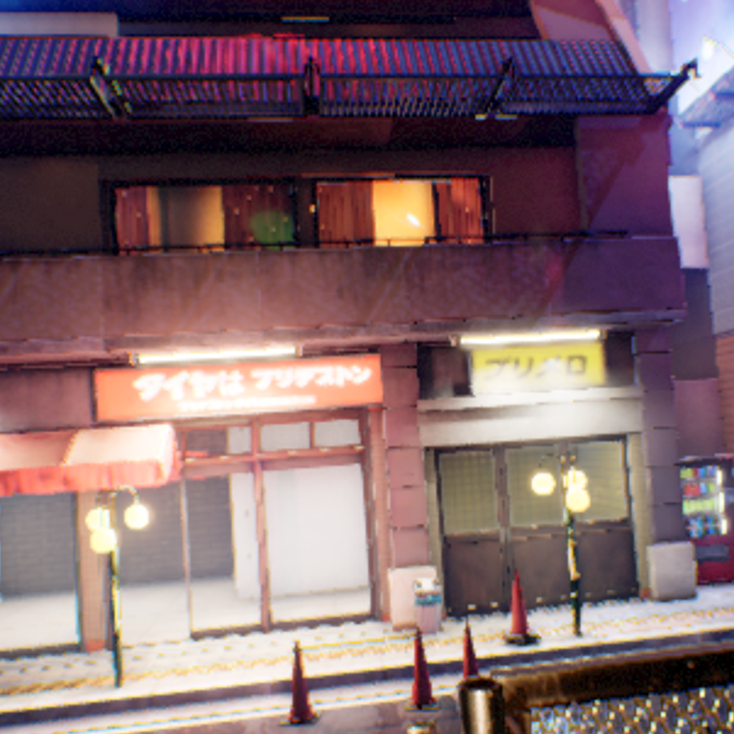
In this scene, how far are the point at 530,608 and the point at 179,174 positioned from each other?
27.6 ft

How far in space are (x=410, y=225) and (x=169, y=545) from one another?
9152 mm

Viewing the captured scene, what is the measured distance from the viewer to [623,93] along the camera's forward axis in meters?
11.5

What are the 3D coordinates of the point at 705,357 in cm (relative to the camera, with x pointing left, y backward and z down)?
(-787, -1742, -21)

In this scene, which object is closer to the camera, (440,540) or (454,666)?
(454,666)

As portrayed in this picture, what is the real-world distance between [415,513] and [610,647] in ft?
10.8

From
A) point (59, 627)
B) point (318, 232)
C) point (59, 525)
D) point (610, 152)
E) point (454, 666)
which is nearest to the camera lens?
point (454, 666)

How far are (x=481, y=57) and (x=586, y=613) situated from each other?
28.0 ft

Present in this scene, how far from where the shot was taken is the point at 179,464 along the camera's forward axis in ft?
37.8

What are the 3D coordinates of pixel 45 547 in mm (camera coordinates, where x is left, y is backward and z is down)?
(6797, -17216, 3893)

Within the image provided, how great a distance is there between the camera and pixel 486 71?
1175cm

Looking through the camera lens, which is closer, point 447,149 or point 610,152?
point 610,152

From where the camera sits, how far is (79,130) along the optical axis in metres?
11.2

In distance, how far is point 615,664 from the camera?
1.58 m

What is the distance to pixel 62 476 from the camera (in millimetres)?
10579

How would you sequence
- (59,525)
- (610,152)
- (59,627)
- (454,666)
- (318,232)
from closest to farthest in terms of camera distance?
(454,666) → (610,152) → (318,232) → (59,627) → (59,525)

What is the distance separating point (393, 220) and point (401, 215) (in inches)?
5.8

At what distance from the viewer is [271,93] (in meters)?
11.2

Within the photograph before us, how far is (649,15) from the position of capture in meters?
17.7

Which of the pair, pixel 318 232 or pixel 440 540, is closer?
pixel 440 540

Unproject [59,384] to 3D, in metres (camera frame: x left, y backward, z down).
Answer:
(4.29, -11.45, 0.27)

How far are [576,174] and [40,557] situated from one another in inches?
529

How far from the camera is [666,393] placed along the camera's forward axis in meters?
11.8
